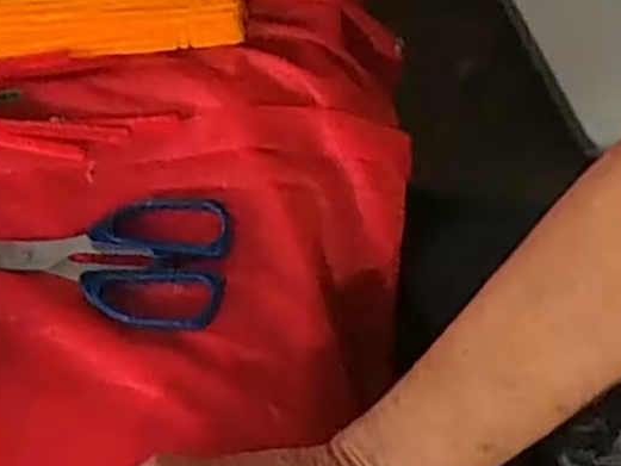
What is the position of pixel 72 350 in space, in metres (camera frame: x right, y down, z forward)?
(-0.119, 0.059, 0.421)

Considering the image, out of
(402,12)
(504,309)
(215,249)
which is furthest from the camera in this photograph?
(402,12)

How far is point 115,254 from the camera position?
44.6cm

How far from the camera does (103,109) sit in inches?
19.29

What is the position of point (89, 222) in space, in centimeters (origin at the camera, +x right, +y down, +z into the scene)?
(-11.8, -0.6, 45.9)

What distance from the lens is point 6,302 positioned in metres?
0.434

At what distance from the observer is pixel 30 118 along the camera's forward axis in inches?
19.10

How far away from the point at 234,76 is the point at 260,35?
35mm

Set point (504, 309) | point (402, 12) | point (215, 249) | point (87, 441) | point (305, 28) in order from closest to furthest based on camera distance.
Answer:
point (504, 309), point (87, 441), point (215, 249), point (305, 28), point (402, 12)

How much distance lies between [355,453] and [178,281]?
131 millimetres

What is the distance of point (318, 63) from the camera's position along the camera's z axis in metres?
0.505

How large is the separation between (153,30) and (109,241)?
13.4 cm

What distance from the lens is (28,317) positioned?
0.429 meters

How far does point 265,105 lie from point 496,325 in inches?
7.59

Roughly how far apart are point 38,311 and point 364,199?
0.597ft

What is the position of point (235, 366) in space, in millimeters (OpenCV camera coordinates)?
(-37, 66, 423)

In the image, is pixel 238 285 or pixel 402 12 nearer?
pixel 238 285

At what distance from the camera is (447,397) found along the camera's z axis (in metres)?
0.357

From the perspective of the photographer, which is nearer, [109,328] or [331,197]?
[109,328]

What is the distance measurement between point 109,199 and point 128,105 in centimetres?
5.9

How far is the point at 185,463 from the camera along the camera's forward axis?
36.6cm

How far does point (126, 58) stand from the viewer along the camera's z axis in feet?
1.681

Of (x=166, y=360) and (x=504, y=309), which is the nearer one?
(x=504, y=309)
